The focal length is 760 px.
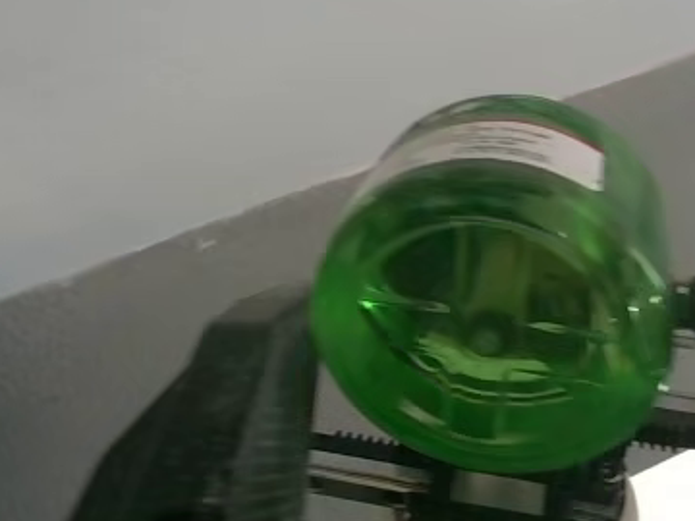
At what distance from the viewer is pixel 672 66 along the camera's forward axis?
23.09 inches

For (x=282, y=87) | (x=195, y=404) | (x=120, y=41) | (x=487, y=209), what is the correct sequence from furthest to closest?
(x=282, y=87) > (x=120, y=41) > (x=487, y=209) > (x=195, y=404)

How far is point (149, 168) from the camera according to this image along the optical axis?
1.662 feet

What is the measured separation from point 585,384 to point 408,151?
0.039m

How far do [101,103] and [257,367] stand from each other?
1.130ft

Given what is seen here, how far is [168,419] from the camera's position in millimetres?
72

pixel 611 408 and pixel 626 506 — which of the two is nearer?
pixel 611 408

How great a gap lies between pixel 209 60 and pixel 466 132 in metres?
0.306

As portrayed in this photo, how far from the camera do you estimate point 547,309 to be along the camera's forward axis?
3.82 inches

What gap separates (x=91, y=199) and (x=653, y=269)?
482mm

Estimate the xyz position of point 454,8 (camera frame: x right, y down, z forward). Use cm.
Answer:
(5.7, -13.5, 40.3)

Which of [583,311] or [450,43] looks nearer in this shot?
[583,311]

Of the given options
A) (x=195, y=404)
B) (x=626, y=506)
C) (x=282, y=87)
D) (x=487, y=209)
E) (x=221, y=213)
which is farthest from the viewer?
(x=221, y=213)

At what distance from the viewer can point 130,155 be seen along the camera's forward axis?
47.2 centimetres

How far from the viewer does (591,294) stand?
0.094 m

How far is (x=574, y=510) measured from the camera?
14.8 centimetres

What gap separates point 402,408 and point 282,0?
0.912 feet

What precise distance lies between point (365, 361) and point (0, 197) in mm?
419

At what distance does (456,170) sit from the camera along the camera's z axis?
0.091 metres

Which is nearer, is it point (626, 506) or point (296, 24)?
point (626, 506)

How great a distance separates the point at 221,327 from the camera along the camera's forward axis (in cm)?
8.4

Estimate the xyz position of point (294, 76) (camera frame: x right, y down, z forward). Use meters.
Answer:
(-0.029, -0.103, 0.431)

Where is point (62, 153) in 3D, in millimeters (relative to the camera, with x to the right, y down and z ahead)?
(-153, -59, 435)
